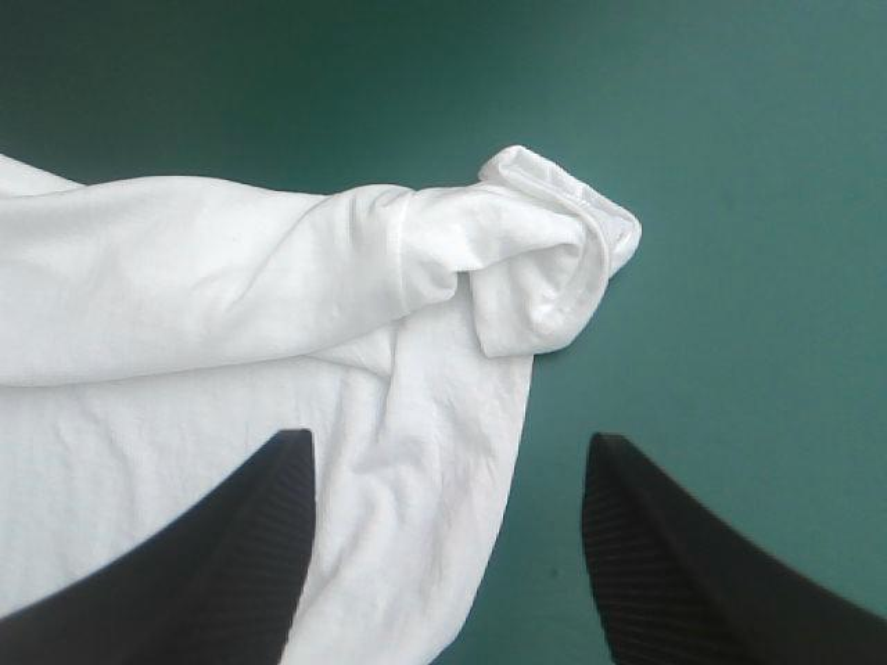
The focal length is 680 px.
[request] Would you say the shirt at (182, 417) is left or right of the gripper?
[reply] Left.
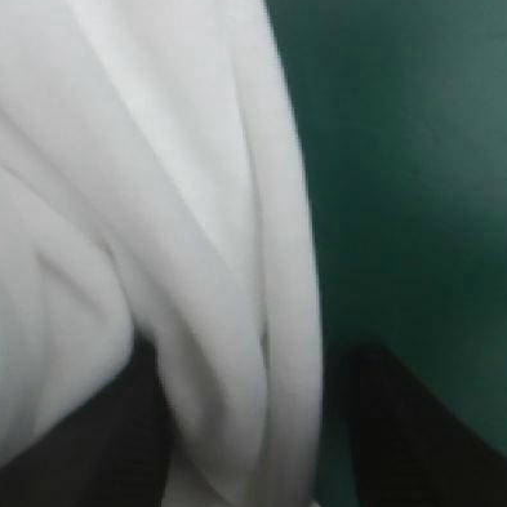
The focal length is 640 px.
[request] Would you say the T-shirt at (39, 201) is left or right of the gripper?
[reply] Left.
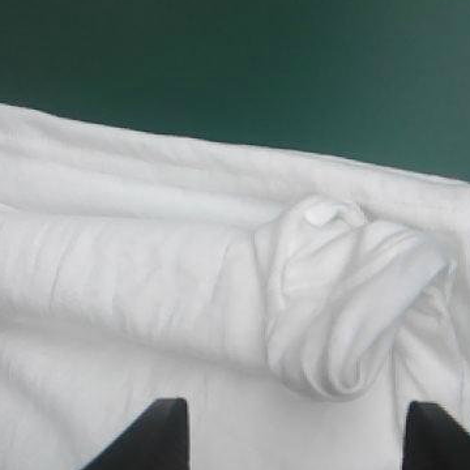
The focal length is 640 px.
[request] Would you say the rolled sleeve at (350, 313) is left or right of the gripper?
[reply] Right.
